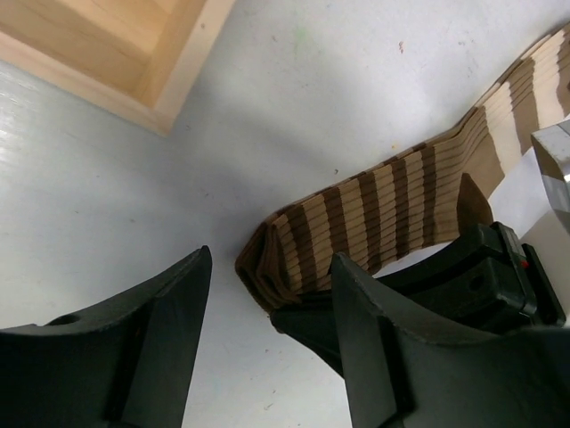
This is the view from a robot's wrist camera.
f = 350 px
forward gap from fingertips along the gripper's pointing direction to the wooden tray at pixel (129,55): 0.048 m
L/R of the long brown-and-cream striped sock w.r.t. gripper: right
lateral gap from the fingertips to the wooden tray: 0.053 m to the left
